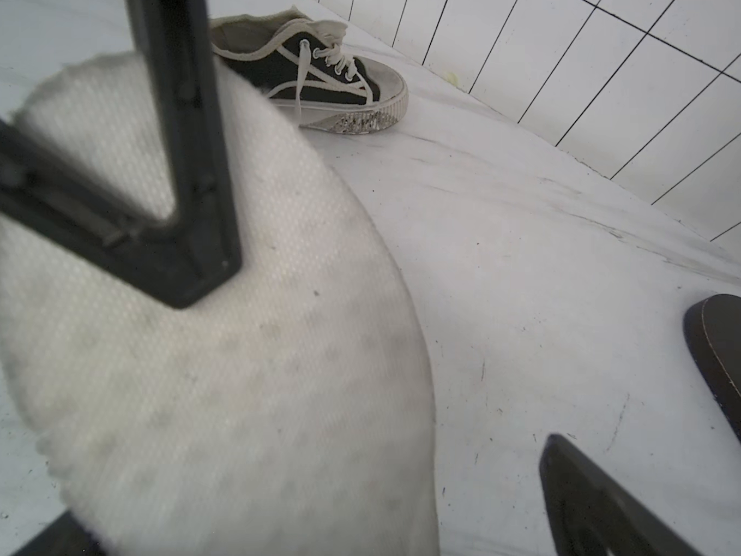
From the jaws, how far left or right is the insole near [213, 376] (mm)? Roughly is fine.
27 millimeters to the left

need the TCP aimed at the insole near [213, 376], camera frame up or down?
up

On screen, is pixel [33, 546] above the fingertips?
no

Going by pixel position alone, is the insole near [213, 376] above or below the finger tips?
above

